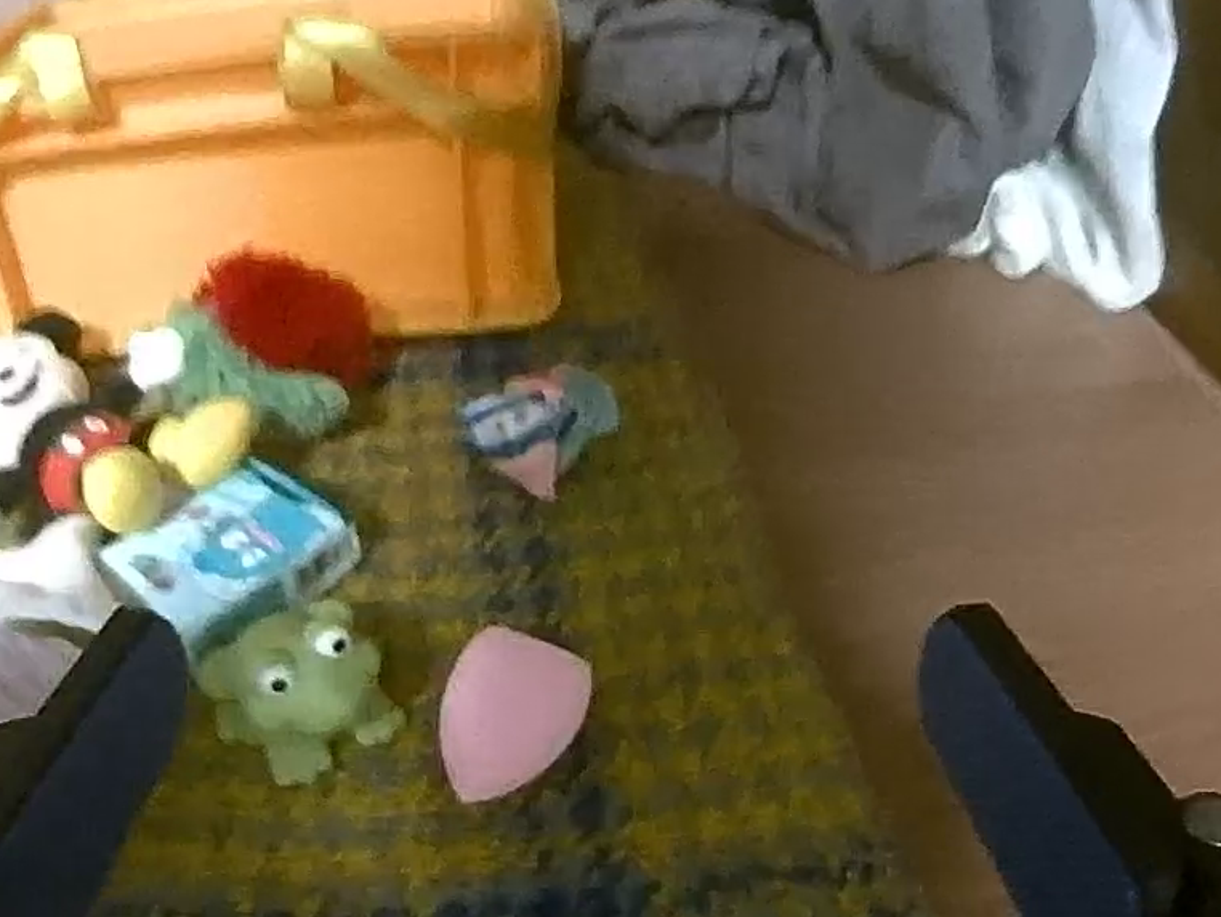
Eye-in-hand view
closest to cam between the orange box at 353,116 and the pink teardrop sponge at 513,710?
The pink teardrop sponge.
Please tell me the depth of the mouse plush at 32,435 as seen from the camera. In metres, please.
0.328 m.
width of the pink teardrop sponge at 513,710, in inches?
1.4 in.
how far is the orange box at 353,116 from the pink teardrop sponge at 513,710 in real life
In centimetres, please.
23.6 cm.
